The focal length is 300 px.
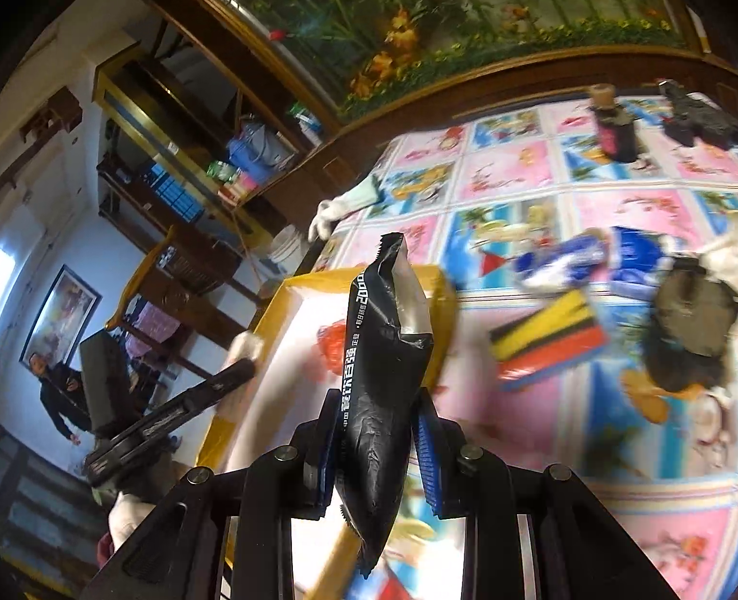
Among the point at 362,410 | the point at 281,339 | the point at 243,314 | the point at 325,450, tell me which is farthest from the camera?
the point at 243,314

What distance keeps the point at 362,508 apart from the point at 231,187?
6.969 ft

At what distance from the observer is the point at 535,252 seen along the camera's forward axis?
23.9cm

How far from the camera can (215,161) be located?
1.732 meters

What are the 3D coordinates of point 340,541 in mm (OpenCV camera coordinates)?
(-21, 162, 151)

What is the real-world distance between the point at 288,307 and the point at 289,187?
1.345m

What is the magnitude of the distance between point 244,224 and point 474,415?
225.9 centimetres

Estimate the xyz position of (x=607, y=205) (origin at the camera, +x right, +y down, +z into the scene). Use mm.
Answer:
(234, -100, 213)

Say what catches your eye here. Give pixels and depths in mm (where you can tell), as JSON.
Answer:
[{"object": "black foil pouch", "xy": [382, 367], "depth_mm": 120}, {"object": "striped sponge pack", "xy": [551, 343], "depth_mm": 169}, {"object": "patterned tablecloth", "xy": [517, 169], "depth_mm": 325}, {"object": "blue-white packet", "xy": [589, 261], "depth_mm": 170}, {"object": "small dark bottle", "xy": [613, 126]}, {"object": "dark round motor", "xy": [695, 324]}]

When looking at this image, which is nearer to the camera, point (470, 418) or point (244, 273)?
point (470, 418)

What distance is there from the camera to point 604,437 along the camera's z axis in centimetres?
12.4

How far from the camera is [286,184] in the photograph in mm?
1522

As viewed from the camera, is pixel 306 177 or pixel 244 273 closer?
pixel 306 177

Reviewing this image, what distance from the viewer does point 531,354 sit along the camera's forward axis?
0.571 feet

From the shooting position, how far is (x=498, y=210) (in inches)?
11.85

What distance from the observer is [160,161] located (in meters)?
1.713

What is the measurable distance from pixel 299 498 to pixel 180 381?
3445mm

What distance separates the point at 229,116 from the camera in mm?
1706
